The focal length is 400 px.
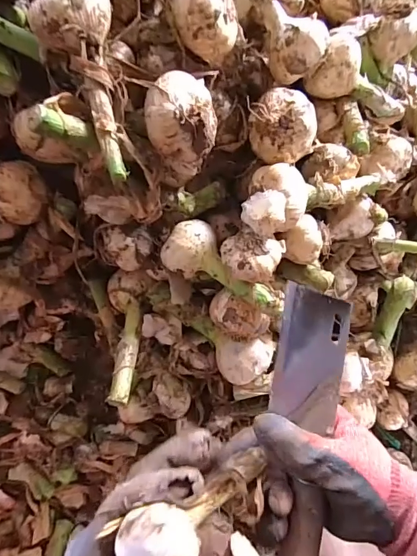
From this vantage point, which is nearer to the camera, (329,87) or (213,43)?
(213,43)

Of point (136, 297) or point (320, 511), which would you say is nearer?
point (320, 511)

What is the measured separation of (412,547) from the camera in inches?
9.59

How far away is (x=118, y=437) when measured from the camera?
0.450 m

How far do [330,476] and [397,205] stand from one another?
12.76 inches

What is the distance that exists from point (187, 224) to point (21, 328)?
9.46 inches

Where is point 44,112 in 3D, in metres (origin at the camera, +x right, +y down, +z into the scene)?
(-0.093, -0.095, 0.244)

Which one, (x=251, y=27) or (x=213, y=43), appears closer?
(x=213, y=43)

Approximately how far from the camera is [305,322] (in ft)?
0.894

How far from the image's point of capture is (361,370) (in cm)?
37.3

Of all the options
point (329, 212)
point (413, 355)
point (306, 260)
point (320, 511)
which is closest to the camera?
point (320, 511)

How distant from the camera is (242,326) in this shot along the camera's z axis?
33.7 cm

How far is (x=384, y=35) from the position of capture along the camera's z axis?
36.4 cm

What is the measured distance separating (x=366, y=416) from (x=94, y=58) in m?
0.395

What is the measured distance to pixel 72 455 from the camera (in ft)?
1.491

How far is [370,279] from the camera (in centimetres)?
41.3

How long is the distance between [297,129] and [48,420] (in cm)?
39.4

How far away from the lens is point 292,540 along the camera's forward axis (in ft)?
0.846

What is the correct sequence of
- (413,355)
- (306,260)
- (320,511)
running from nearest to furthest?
(320,511), (306,260), (413,355)

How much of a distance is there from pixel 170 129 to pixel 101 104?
0.046 meters

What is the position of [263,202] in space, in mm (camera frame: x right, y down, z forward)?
(43, -57, 302)

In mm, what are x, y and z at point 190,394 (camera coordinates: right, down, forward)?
(-16, 120, 417)
